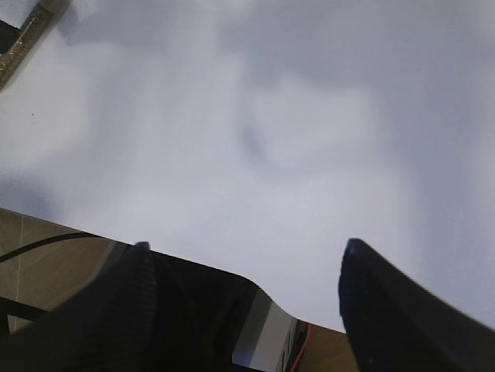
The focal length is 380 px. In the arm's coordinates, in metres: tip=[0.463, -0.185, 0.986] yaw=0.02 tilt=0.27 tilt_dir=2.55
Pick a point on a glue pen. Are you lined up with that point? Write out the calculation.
Glue pen: at (28, 34)
Where the gripper would land: (293, 139)
Gap right in the picture ≈ -0.226 m
Gap up in the picture ≈ 0.080 m
Picture right, in the arm's axes = (cos(yaw), sin(yaw)) = (cos(0.02), sin(0.02)) = (1.000, 0.020)
Picture up, in the arm's axes = (-sin(yaw), cos(yaw)) = (-0.020, 1.000)
Move = gap right · picture right + gap up · picture up = -0.226 · (1.000, 0.020) + 0.080 · (-0.020, 1.000) = (-0.228, 0.075) m
Goal = tip + move = (0.463, -0.185) + (-0.228, 0.075) = (0.235, -0.110) m
Length of the move = √((-0.228)² + 0.075²) = 0.240 m
Lined up (within 0.02 m)? 0.240 ≥ 0.02, so no
